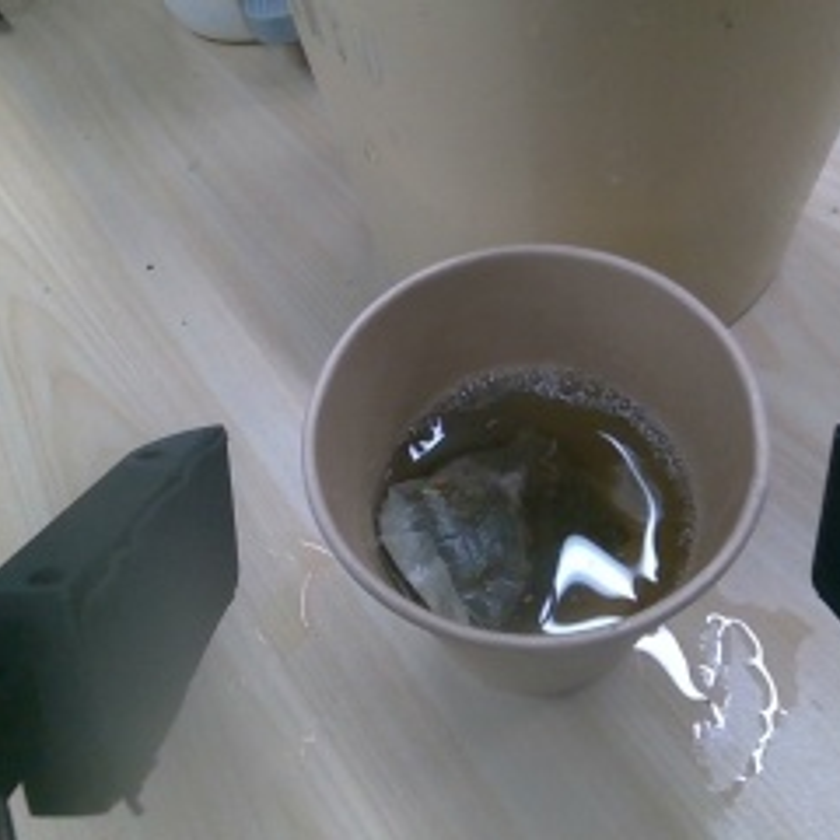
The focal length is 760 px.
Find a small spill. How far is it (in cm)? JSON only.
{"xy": [729, 684], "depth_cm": 17.4}
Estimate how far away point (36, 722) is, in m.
0.064
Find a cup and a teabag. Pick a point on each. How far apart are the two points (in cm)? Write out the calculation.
Cup: at (512, 306), depth: about 14.9 cm
Teabag: at (449, 519), depth: about 14.7 cm
Gap across the image: about 4.3 cm
Depth gap = 14.9 - 14.7 = 0.2 cm
Straight-line distance = sqrt(gap across the image^2 + depth gap^2) = sqrt(4.3^2 + 0.2^2) = 4.3 cm
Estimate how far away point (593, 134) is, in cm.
14.4
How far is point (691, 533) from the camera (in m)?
0.142
